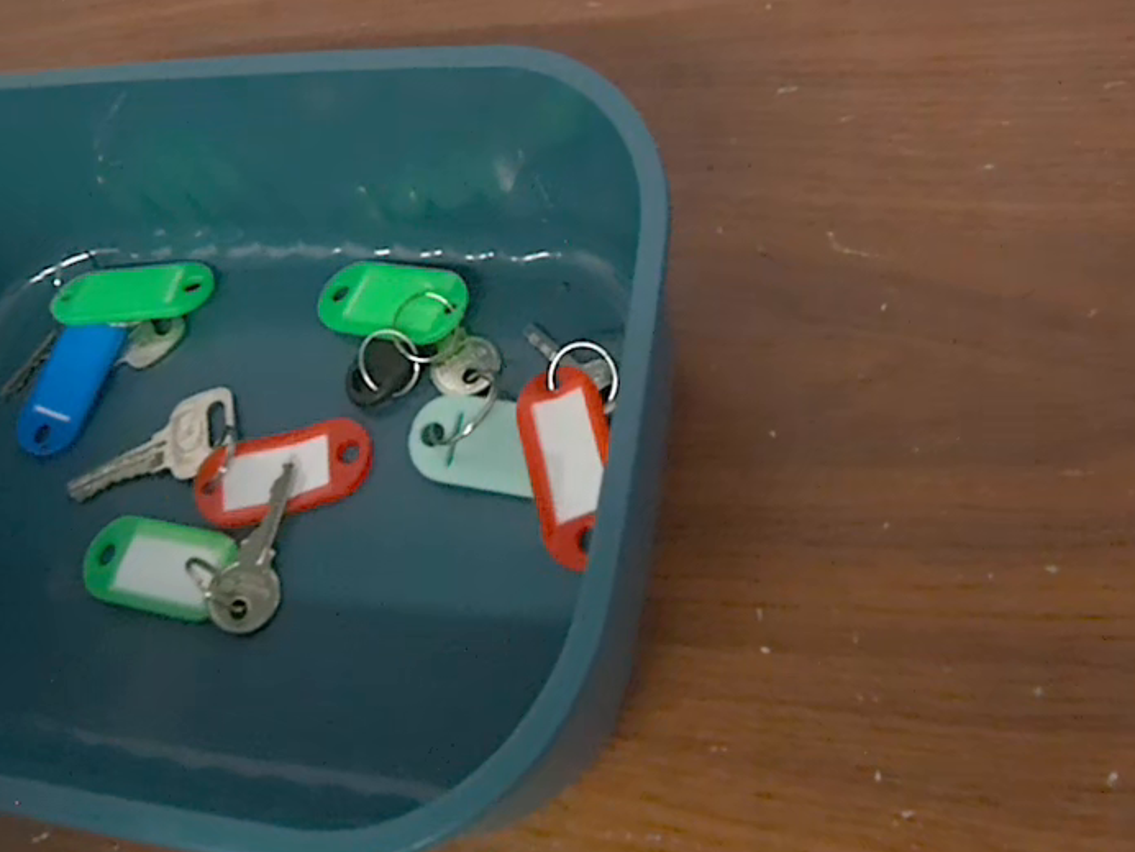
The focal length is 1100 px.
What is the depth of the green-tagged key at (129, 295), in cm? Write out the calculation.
Real span ≈ 5.4 cm
Edge pixels: (51, 306), (213, 285)
Apparent span = √((213 − 51)² + (306 − 285)²) = 163 px
Depth = focal length × real span / apparent span = 1100 × 5.4 / 163 = 36.4 cm
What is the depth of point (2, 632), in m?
0.311
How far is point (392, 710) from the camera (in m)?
0.265
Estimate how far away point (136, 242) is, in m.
0.351
